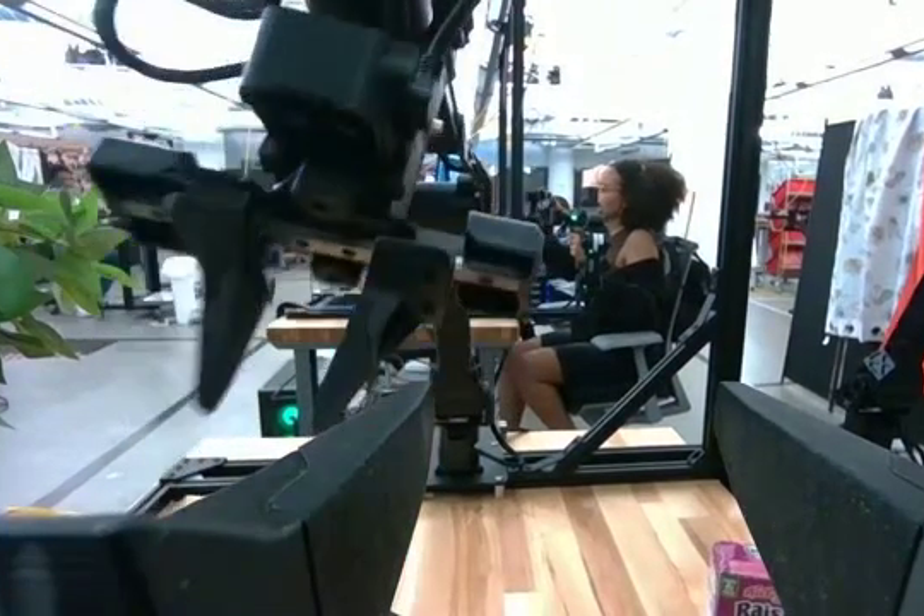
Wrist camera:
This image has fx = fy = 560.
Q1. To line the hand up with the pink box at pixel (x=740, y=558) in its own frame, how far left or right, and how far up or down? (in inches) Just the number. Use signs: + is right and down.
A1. [+5.6, +10.1]

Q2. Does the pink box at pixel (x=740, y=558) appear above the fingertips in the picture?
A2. no

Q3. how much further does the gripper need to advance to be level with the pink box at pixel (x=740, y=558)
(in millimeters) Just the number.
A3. 226

